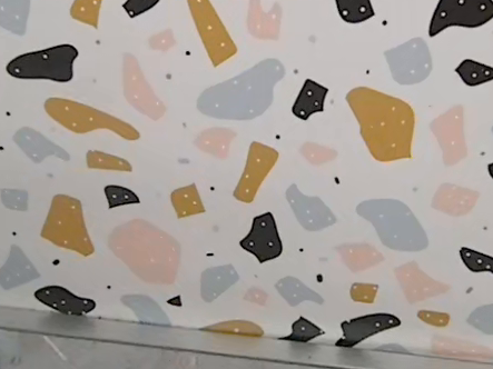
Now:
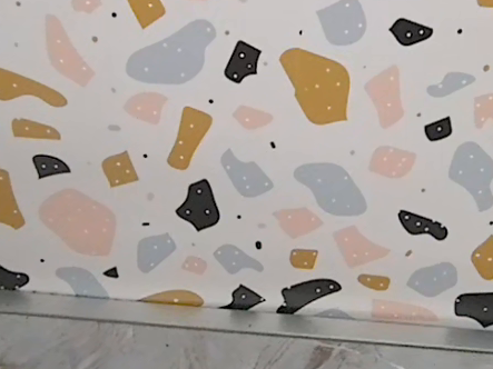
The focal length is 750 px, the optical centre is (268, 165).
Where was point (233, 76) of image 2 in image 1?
[300, 113]
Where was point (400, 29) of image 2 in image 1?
[465, 69]
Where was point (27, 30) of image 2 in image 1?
[105, 67]
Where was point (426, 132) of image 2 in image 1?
[490, 171]
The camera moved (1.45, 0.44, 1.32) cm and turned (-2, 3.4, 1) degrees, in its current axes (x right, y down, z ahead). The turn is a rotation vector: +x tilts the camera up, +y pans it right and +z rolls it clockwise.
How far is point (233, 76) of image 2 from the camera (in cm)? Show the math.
In image 1: (300, 113)
Lens distortion: small, but non-square pixels can throw off triangulation
Estimated depth ~ 49.8 cm
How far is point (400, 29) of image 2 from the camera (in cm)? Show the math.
In image 1: (465, 69)
Lens distortion: small, but non-square pixels can throw off triangulation
Estimated depth ~ 48.2 cm
